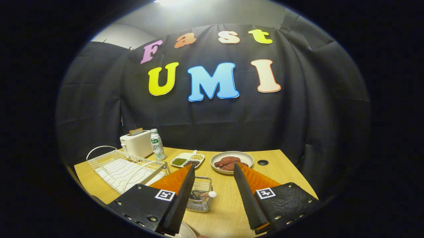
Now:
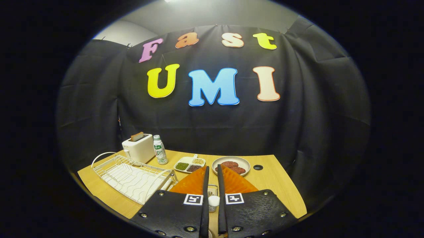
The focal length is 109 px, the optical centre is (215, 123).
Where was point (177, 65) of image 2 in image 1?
[176, 63]
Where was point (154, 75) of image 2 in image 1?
[154, 74]
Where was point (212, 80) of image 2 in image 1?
[211, 75]
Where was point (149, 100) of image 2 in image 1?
[150, 99]
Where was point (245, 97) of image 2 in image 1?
[245, 89]
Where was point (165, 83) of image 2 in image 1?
[165, 80]
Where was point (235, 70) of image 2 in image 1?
[233, 64]
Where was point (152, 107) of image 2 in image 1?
[153, 105]
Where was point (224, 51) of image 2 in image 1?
[221, 47]
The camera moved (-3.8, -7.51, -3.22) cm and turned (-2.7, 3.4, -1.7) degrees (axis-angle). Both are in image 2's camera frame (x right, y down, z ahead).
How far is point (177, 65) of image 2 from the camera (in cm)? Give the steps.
Same point in image 1: (176, 63)
Lens distortion: too large to triangulate
Depth by eye ≈ 69.6 cm
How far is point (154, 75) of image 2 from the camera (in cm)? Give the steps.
Same point in image 1: (154, 74)
Lens distortion: too large to triangulate
Depth by eye ≈ 72.4 cm
